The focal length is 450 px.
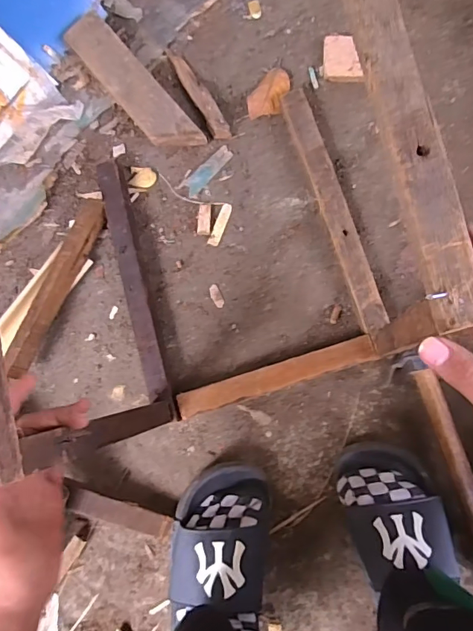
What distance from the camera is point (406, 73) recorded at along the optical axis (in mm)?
310

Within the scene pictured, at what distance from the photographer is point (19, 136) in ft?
2.077

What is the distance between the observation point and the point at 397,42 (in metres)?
0.314

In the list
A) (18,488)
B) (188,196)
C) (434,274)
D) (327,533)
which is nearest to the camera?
(434,274)

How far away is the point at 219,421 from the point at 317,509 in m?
0.160

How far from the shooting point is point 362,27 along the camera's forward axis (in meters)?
0.320

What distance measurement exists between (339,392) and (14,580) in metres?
0.388

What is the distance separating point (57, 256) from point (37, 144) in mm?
186

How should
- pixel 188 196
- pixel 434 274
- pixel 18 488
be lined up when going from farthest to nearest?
pixel 188 196 > pixel 18 488 > pixel 434 274

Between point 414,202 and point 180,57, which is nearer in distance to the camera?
point 414,202

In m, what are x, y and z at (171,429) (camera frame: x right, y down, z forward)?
(-0.082, 0.144, 0.566)

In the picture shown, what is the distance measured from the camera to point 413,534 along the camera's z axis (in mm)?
476

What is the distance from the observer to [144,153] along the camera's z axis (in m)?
0.621

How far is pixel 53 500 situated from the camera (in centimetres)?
37.5

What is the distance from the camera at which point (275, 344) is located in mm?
570

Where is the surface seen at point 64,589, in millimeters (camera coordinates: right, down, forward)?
(-210, 334, 549)

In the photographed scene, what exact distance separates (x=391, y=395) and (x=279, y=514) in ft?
0.652

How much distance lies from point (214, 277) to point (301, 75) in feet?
0.984

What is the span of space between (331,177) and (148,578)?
0.545 meters

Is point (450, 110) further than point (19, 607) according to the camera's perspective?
Yes

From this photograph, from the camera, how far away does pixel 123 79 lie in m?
0.591

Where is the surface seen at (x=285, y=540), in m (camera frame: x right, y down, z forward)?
(0.059, 0.273, 0.548)

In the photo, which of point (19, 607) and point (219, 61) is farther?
point (219, 61)
